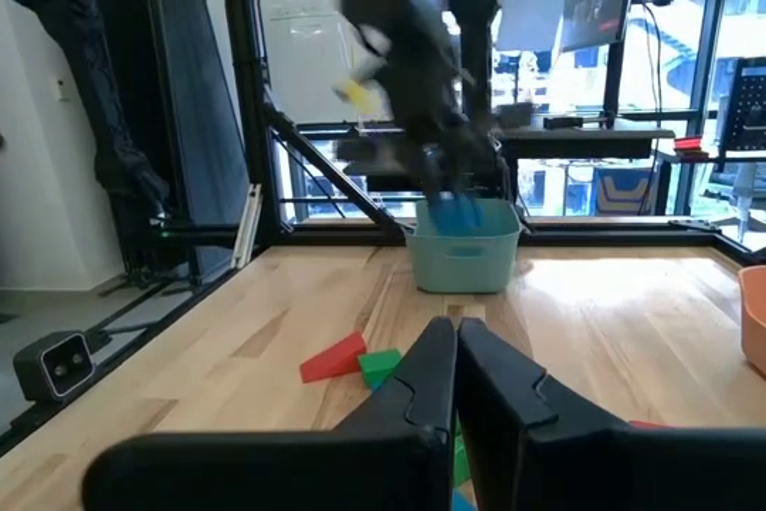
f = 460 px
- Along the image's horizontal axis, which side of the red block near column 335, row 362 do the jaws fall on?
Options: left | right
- right
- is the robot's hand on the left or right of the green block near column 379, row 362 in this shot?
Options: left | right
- right
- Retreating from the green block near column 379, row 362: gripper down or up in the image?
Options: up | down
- up
